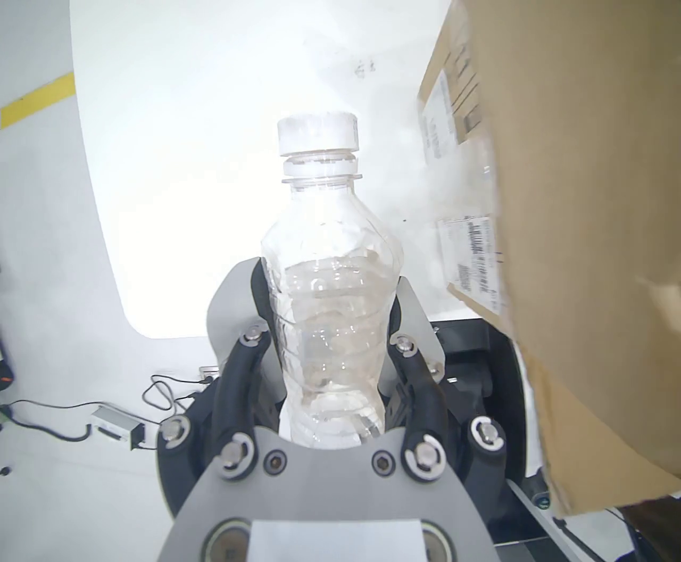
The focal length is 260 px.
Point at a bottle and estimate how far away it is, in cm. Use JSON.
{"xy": [332, 260], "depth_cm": 9.2}
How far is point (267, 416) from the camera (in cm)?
8.4
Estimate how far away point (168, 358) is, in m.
1.09
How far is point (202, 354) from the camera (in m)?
1.08
